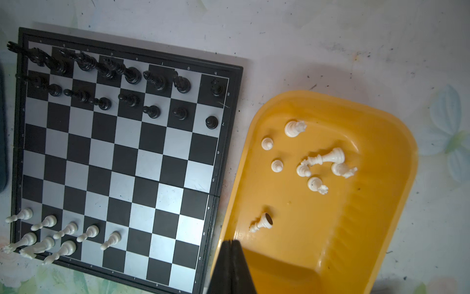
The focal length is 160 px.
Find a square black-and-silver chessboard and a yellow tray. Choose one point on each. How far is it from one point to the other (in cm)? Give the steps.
Square black-and-silver chessboard: at (121, 170), depth: about 23.1 cm
Yellow tray: at (320, 252), depth: about 23.0 cm
Gap across the image: about 30.0 cm
Depth gap = 23.1 - 23.0 = 0.1 cm
Straight-line distance = sqrt(gap across the image^2 + depth gap^2) = sqrt(30.0^2 + 0.1^2) = 30.0 cm
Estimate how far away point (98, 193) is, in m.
0.237
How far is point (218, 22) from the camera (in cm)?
22.1
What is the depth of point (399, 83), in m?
0.208
